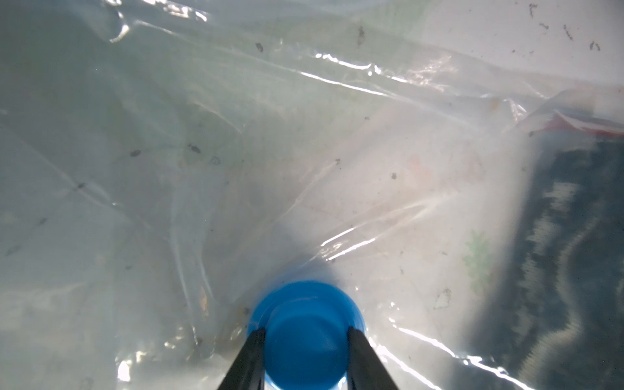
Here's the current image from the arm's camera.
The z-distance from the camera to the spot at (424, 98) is 10.6 centimeters.
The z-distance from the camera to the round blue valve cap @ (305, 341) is 8.1 centimeters.
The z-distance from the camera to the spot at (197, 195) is 8.9 centimeters.
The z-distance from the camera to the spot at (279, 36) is 9.0 centimeters.
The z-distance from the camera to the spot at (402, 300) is 11.4 centimeters.
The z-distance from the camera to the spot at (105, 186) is 8.1 centimeters.
